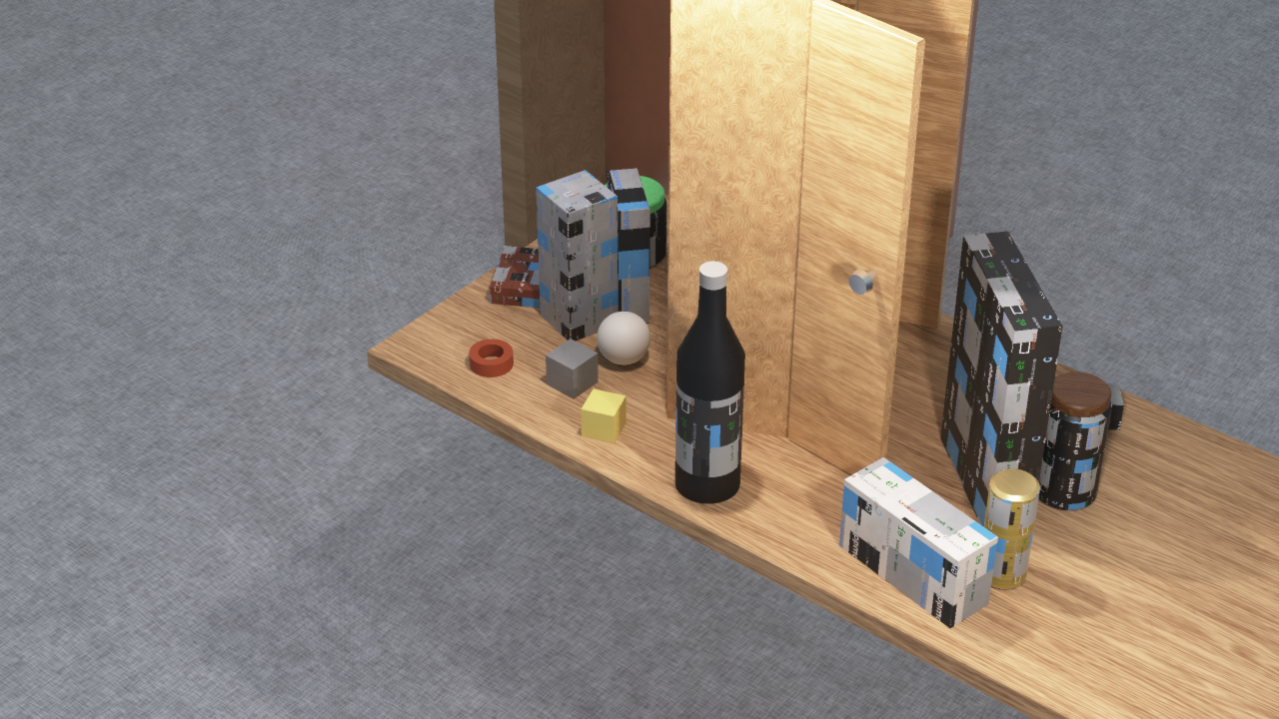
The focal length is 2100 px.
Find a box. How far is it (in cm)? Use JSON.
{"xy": [577, 254], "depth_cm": 258.9}
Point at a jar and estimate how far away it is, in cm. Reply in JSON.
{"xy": [1075, 440], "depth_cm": 233.8}
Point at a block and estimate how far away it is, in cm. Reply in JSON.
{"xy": [604, 415], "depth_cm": 248.3}
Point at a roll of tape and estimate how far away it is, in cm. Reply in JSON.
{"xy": [491, 364], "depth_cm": 259.5}
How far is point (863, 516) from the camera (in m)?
2.298
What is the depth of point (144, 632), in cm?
329.4
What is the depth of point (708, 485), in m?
2.399
